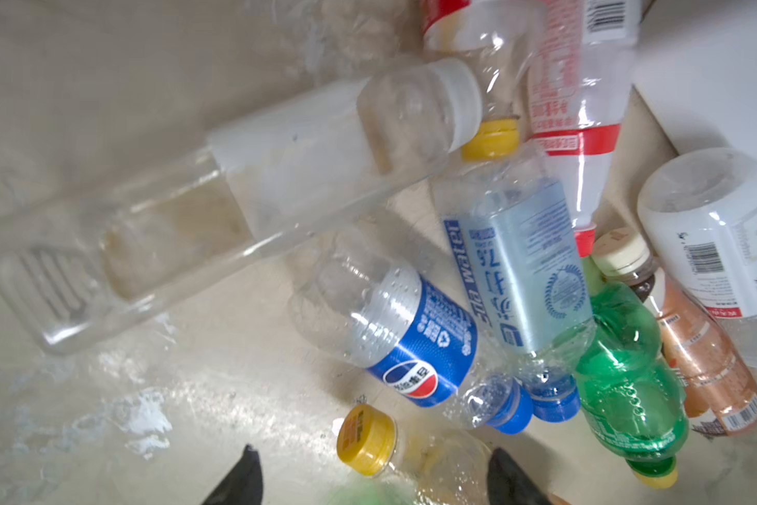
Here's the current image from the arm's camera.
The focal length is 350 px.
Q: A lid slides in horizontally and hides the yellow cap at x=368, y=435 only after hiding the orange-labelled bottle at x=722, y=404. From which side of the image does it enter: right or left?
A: Right
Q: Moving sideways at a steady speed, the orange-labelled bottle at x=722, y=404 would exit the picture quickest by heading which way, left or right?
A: Right
